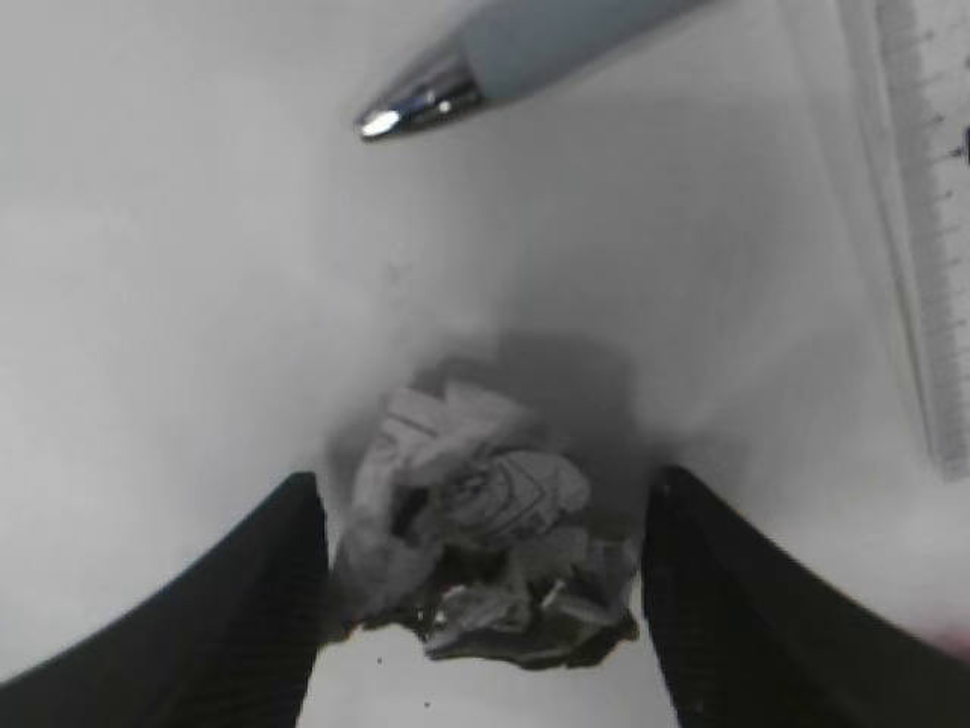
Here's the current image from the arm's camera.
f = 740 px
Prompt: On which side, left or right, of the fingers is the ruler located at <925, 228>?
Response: Measured against the claw, the ruler located at <925, 228> lies right.

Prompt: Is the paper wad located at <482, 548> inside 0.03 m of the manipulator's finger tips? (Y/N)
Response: Y

